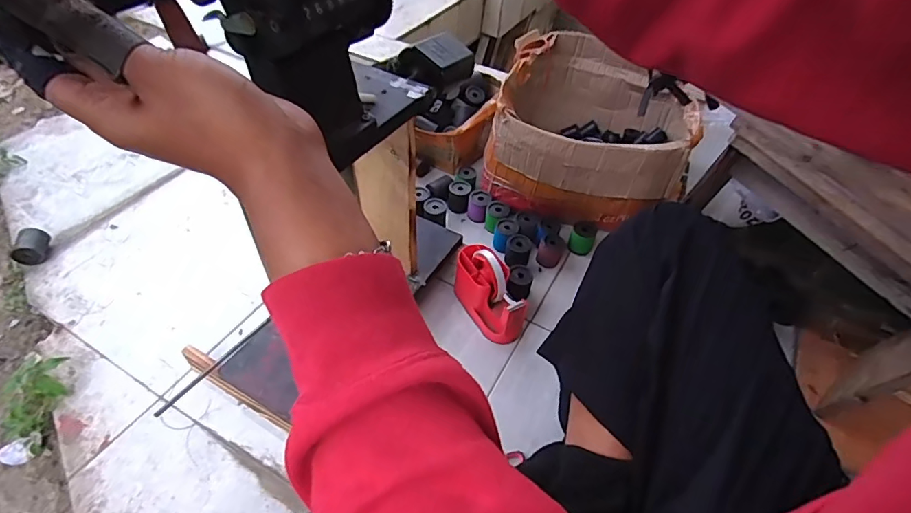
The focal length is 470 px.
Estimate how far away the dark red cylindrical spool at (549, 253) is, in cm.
86.9
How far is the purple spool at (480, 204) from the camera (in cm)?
93.7
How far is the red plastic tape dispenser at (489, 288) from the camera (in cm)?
76.1
